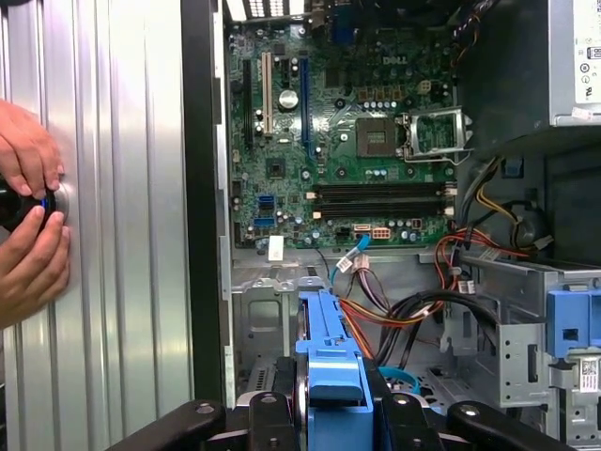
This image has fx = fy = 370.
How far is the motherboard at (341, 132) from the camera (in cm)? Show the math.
Physical size ~ 22.6 cm
Opposite edges: (340, 36), (344, 245)
Size in the image = sqrt((344 - 340)**2 + (245 - 36)**2) = 209 px
Distance from the camera = focal length * physical size / size in the image = 370 * 22.6 / 209 = 40.0 cm
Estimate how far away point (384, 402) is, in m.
0.108
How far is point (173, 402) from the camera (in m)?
0.430
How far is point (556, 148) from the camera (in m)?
0.361
